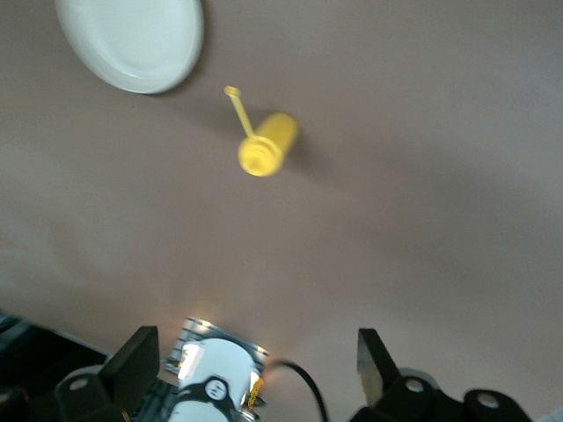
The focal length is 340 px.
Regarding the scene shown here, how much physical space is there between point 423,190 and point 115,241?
1.961 ft

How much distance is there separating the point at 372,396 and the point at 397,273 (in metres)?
0.49

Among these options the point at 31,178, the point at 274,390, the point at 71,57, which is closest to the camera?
the point at 71,57

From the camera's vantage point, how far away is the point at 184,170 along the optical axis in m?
0.59

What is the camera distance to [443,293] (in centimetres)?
58.5

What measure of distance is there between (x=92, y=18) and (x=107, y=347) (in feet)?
2.48

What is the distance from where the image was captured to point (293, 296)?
26.11 inches

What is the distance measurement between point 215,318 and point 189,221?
0.783 feet

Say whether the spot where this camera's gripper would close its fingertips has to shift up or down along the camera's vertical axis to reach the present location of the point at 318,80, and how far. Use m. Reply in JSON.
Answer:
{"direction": "up", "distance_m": 0.246}

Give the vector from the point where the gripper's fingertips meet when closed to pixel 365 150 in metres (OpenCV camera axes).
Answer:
(0.132, -0.152, 0.342)

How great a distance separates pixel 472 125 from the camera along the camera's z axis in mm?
459

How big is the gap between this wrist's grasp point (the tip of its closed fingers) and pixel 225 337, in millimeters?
642

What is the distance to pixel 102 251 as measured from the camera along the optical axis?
72.3cm

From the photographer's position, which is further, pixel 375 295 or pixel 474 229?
pixel 375 295

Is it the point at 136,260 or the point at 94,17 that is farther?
the point at 136,260

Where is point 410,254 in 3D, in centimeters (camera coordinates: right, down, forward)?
(21.1, 7.0, 56.6)

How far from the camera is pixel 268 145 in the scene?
385 mm

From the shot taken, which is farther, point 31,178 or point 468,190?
point 31,178

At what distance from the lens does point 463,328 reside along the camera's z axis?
1.996 feet

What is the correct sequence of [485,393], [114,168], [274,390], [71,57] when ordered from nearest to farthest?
[485,393]
[71,57]
[114,168]
[274,390]

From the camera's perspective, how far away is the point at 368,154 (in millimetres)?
508

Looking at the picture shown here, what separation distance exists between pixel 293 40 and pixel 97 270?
631 millimetres

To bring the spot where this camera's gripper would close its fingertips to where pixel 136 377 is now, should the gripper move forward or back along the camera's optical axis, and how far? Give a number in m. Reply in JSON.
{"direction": "back", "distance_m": 0.036}

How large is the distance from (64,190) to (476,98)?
73.3cm

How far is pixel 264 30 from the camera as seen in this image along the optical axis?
18.30 inches

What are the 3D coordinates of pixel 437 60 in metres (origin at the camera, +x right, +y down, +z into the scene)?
(0.199, -0.197, 0.435)

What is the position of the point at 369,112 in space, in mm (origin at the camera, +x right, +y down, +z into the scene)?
(121, -143, 482)
